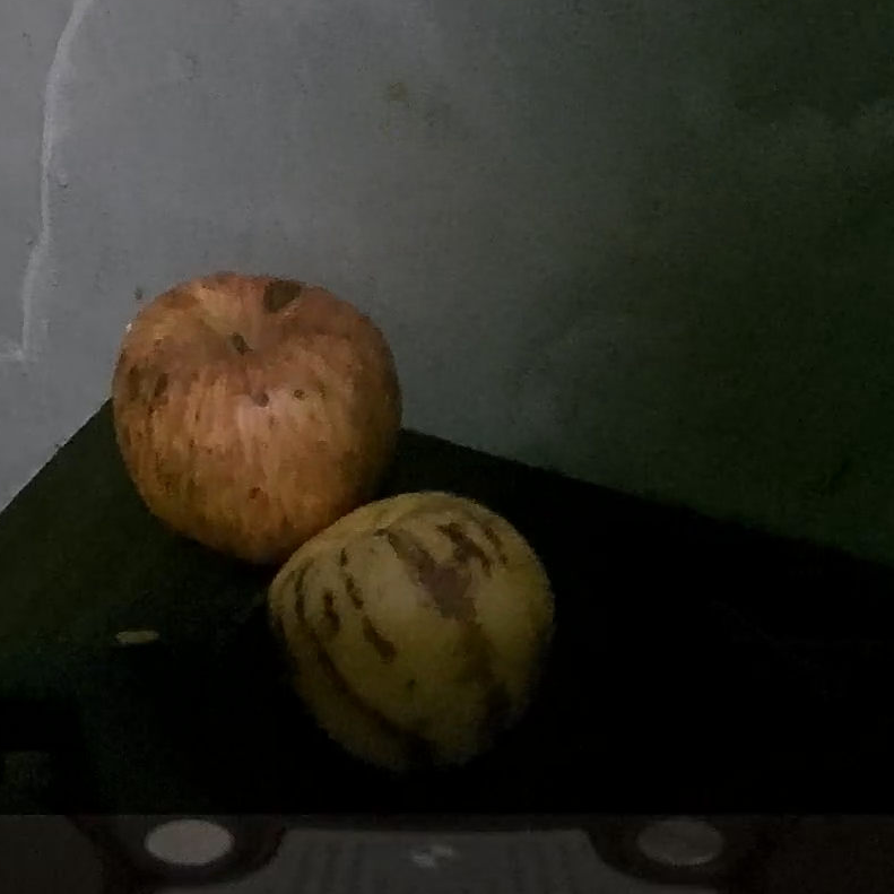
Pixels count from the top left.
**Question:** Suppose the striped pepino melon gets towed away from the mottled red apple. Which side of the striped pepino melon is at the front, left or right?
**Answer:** right

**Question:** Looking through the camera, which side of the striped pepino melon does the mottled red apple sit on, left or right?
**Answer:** left

